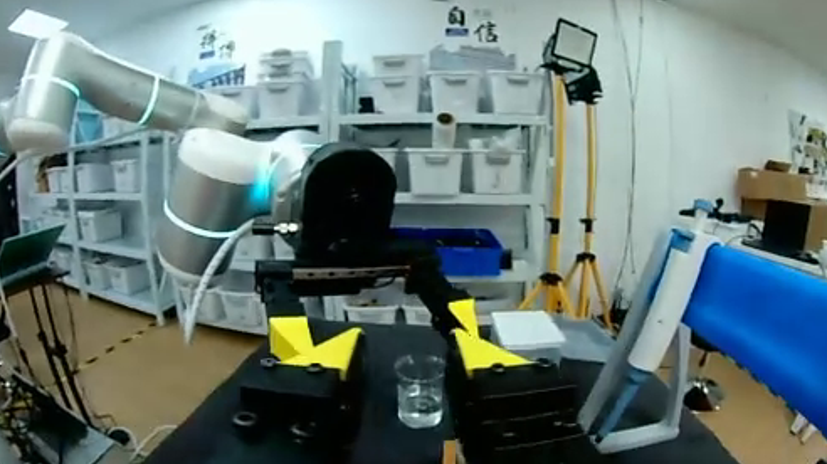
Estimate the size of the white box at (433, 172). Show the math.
True size ≈ 24.2 cm
Edge pixels: (411, 171), (460, 174)
Size in the image = √((460 - 411)² + (174 - 171)²) = 49 px
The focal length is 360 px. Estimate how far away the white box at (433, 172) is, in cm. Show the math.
Distance from the camera = focal length × true size / size in the image = 360 × 24.2 / 49 = 177.8 cm
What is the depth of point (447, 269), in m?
1.80
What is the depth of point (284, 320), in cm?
17.3
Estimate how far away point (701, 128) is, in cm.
214.5
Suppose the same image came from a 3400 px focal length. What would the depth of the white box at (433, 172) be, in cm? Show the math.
Distance from the camera = focal length × true size / size in the image = 3400 × 24.2 / 49 = 1679.2 cm
